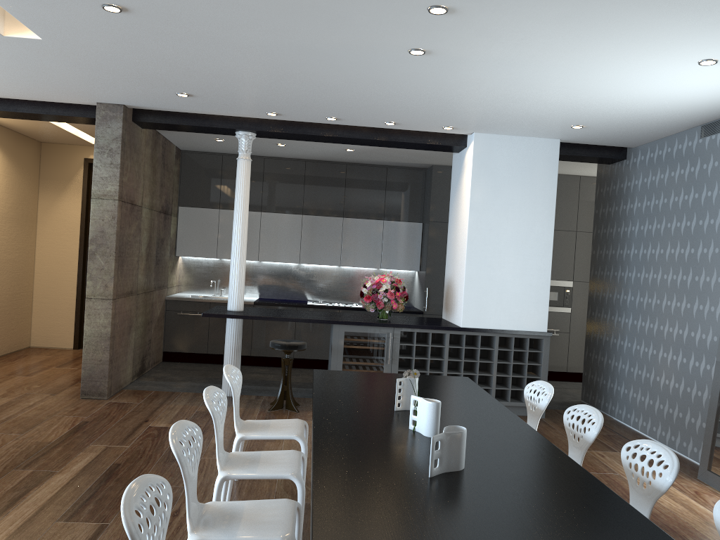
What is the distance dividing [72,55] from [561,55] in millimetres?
3581

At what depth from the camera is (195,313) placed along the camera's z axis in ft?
28.3

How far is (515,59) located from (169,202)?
5612mm

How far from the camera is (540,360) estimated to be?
6.78 metres

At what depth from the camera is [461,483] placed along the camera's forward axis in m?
2.46

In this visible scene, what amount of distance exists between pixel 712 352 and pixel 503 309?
2.01m

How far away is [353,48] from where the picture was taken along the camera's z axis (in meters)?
4.18

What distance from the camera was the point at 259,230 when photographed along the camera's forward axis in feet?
29.8

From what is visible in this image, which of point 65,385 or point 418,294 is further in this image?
point 418,294

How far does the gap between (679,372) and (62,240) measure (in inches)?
321

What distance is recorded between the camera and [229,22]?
386cm

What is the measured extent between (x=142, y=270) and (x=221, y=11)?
4.33 m

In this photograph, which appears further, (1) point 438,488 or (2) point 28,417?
(2) point 28,417

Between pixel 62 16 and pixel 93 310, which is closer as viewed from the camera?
pixel 62 16

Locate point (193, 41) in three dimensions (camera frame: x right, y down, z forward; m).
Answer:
(-1.13, -1.55, 4.24)

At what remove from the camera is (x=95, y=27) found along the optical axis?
4082 millimetres

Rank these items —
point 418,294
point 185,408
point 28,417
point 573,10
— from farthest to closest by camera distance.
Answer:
1. point 418,294
2. point 185,408
3. point 28,417
4. point 573,10

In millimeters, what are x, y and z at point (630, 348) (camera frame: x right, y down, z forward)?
(2884, 836, 6651)

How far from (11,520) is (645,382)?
5.60 m

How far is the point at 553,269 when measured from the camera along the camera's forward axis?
354 inches

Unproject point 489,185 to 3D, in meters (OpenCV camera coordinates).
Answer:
(1.36, -0.89, 6.59)

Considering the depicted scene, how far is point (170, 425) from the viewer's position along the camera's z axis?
5562 millimetres

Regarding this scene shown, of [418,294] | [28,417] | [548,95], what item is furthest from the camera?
[418,294]
